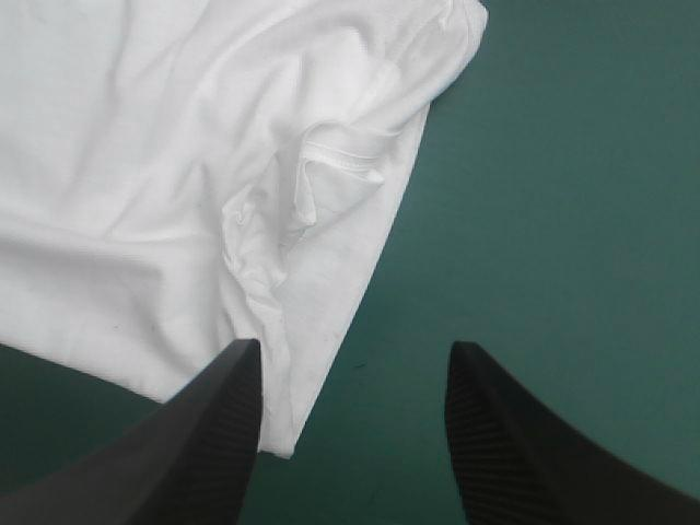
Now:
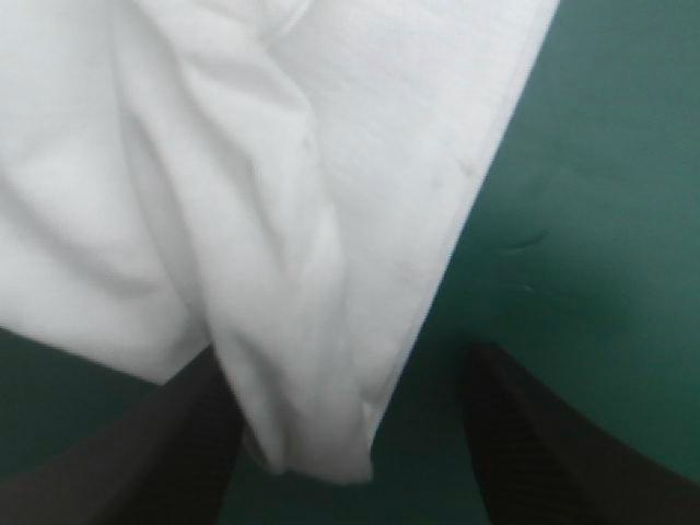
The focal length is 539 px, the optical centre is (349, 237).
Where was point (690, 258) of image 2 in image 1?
[416, 377]
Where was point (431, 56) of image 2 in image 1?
[322, 294]
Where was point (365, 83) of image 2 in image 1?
[297, 302]
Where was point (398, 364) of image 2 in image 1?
[301, 419]
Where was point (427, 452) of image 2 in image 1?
[311, 463]
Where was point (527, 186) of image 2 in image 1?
[356, 345]
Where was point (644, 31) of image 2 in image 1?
[397, 292]
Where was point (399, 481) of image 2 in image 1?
[298, 479]
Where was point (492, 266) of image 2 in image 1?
[342, 377]
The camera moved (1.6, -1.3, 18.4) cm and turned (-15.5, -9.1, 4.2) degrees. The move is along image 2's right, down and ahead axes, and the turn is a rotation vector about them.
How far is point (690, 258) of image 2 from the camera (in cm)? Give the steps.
Same point in image 1: (416, 377)
Lens distortion: small
Without the rotation = (416, 377) rotated by (15.5, 9.1, -4.2) degrees = (507, 222)
Parallax in x = 507 - 690 = -183 px
Pixels from centre = 507 - 349 = 158 px
Depth = (focal length * move right - pixels from centre * move ahead) / parallax = (539 * 1.6 - 158 * 18.4) / (-183) = (862.4 - 2907.2) / (-183) = -2044.8 / (-183) = 11.2 cm
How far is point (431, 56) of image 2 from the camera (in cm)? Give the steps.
Same point in image 1: (322, 294)
Lens distortion: small
Without the rotation = (322, 294) rotated by (15.5, 9.1, -4.2) degrees = (407, 146)
Parallax in y = 146 - 56 = 90 px
Pixels from centre = 146 - 237 = -91 px
Depth = (focal length * move down - pixels from centre * move ahead) / parallax = (539 * (-1.3) - (-91) * 18.4) / 90 = (-700.7 - (-1674.4)) / 90 = 973.7 / 90 = 10.8 cm
